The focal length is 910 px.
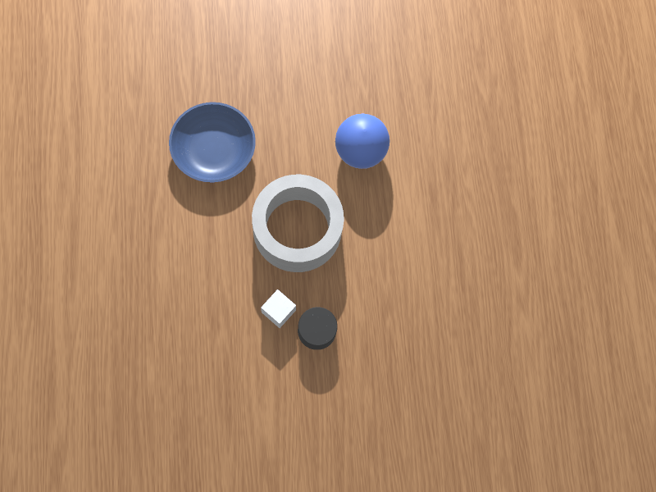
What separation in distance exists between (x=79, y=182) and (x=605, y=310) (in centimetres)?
65.9

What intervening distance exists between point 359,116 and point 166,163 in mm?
246

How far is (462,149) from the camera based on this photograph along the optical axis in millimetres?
1156

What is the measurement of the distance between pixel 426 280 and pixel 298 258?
0.163 m

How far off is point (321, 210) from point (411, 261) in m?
0.126

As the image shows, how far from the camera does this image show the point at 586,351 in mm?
1092

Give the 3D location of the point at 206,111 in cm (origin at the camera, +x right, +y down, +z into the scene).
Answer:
(-15.2, -16.8, 113.7)

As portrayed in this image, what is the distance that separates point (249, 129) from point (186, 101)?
0.096 meters

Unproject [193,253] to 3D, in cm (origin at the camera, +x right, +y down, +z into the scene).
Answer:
(-16.2, 0.9, 110.2)

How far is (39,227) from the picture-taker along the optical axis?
110.3cm

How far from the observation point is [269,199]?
107.5 cm

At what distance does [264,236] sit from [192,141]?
0.558 feet

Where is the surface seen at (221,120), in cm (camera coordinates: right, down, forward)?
(-13.3, -15.7, 114.3)

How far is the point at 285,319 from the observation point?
1.071 m

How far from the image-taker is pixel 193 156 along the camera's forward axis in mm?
1132

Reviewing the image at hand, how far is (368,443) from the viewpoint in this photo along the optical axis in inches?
41.36

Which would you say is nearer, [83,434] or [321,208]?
[83,434]

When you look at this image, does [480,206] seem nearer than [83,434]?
No

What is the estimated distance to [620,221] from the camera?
44.84 inches

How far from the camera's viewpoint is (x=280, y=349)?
1076 millimetres
